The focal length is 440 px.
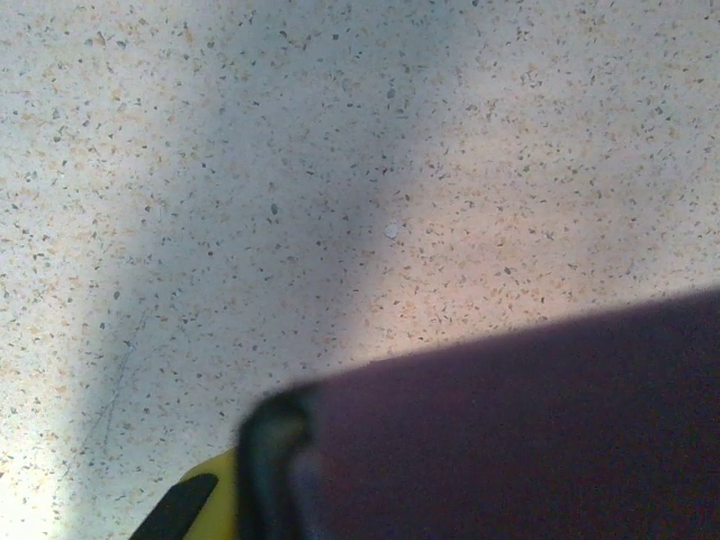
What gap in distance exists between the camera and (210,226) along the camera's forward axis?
0.23 meters

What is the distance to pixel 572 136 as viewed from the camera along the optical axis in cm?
24.3

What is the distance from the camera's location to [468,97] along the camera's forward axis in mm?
232

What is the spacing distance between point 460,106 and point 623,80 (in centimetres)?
9.5

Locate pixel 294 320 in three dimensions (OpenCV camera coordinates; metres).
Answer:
(-0.037, 0.028, 0.244)

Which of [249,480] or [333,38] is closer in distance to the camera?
[249,480]

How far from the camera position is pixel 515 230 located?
0.819ft

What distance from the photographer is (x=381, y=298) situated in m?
0.25

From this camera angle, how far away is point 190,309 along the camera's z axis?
0.777 ft

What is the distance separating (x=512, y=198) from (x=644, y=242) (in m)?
0.09

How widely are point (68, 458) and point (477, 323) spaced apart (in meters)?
0.25

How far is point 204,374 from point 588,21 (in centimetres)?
28.4

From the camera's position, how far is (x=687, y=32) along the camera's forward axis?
23.9 centimetres

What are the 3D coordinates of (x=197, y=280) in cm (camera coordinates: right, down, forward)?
(-8.7, 0.6, 23.4)

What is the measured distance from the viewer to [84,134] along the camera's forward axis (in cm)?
21.4

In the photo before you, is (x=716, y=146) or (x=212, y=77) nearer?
(x=212, y=77)
